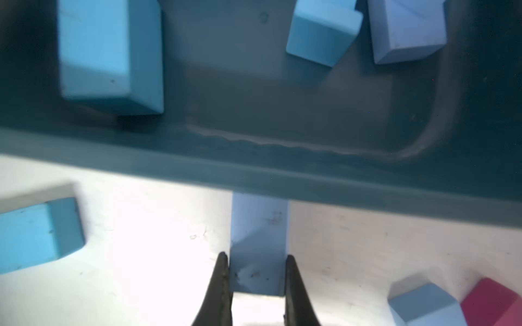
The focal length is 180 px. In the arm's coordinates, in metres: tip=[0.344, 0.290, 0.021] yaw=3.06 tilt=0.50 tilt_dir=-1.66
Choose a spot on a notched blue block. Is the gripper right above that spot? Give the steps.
Notched blue block: pixel (325, 27)
Spot straight below the gripper: (262, 266)
Gap right in the picture ≈ 0.027 m
Gap up in the picture ≈ 0.107 m
Picture right, in the arm's axes = (cos(yaw), sin(yaw)) = (cos(3.06), sin(3.06)) = (-0.997, 0.082)
Picture up, in the arm's axes = (-sin(yaw), cos(yaw)) = (-0.082, -0.997)
Move = gap right × picture right + gap up × picture up = 0.027 × (-0.997, 0.082) + 0.107 × (-0.082, -0.997) = (-0.036, -0.104) m
Goal = tip + move = (0.344, 0.290) + (-0.036, -0.104) = (0.308, 0.186) m
Distance to move = √((-0.036)² + (-0.104)²) = 0.110 m
Lined up (within 0.02 m)? 0.110 ≥ 0.02, so no
